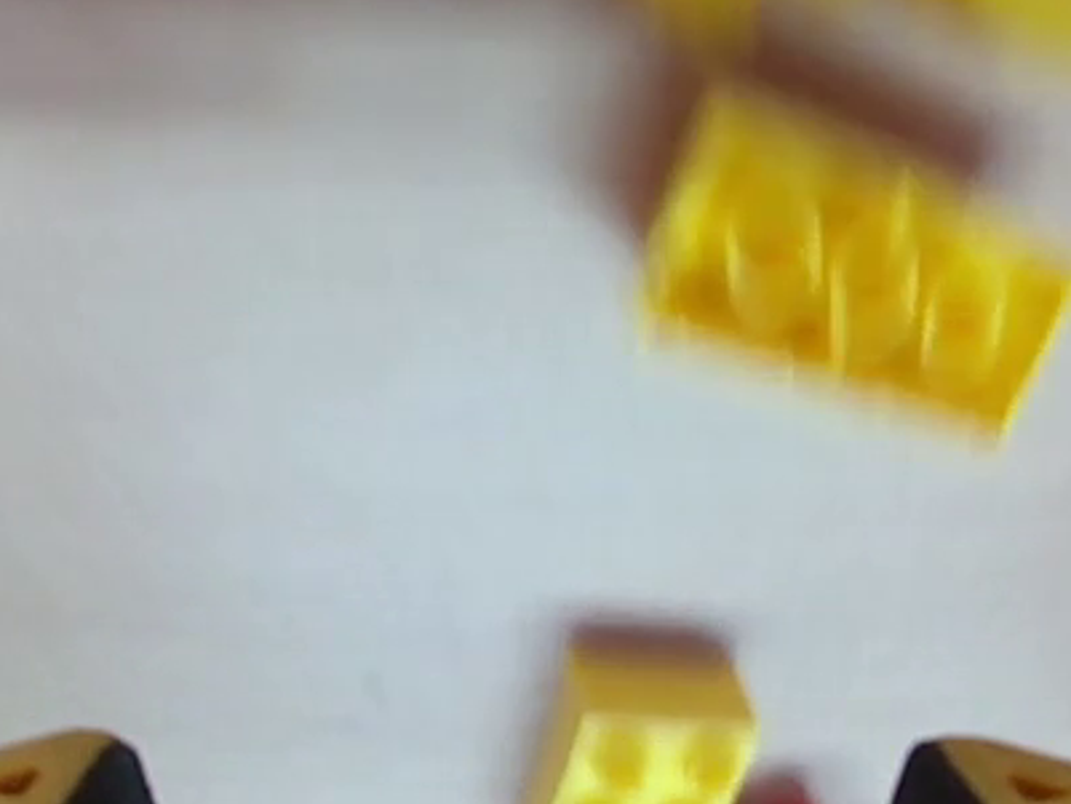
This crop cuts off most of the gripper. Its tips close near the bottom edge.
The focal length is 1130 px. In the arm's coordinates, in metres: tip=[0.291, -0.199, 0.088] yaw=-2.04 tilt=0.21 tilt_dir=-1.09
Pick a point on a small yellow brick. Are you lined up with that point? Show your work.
Small yellow brick: pixel (634, 770)
Where the gripper would land: (457, 404)
Error right in the picture: about 0.027 m
Error up in the picture: about -0.062 m
Picture right, in the arm's axes = (cos(yaw), sin(yaw)) = (cos(-2.04), sin(-2.04)) = (-0.452, -0.892)
Picture up, in the arm's axes = (-sin(yaw), cos(yaw)) = (0.892, -0.452)
Move = error right * picture right + error up * picture up = 0.027 * (-0.452, -0.892) + (-0.062) * (0.892, -0.452) = (-0.068, 0.004) m
Target = tip + move = (0.291, -0.199) + (-0.068, 0.004) = (0.223, -0.195) m
Distance to move = sqrt((-0.068)^2 + 0.004^2) = 0.068 m
Lined up (within 0.02 m)? 0.068 >= 0.02, so no
